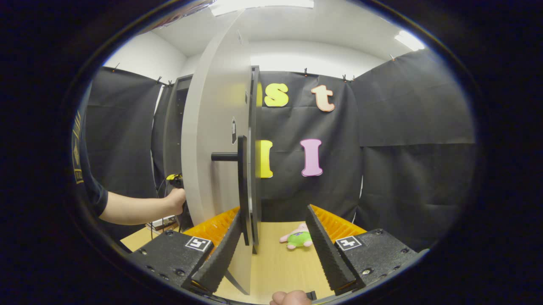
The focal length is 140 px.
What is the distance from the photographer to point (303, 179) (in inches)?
30.16

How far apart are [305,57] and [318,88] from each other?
1.249 ft

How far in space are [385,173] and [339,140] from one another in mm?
369

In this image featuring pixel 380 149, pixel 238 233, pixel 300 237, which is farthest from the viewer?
pixel 380 149

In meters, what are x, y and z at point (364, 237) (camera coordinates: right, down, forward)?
(0.063, 0.064, 0.061)

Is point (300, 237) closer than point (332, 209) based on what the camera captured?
Yes

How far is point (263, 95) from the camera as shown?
0.798 metres

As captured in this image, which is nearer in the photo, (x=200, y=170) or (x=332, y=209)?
(x=200, y=170)

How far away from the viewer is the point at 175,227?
1.565ft

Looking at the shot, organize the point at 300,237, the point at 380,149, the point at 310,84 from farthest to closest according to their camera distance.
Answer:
the point at 310,84 > the point at 380,149 > the point at 300,237

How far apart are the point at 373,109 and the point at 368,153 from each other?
1.012 ft

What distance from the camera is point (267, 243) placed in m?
0.461

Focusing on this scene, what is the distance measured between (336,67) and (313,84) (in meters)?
0.329

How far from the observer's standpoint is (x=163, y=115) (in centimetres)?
70.3

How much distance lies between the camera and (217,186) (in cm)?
14.3

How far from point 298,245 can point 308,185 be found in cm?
41.6

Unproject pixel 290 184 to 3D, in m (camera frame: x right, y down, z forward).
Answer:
(0.103, 0.190, 0.770)

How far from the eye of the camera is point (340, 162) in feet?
2.475

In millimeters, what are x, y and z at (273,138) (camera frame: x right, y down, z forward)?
(4, -115, 789)

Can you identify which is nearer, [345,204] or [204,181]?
[204,181]

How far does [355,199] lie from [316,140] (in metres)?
0.523

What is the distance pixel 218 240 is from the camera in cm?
7.7

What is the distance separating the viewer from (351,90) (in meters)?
0.767
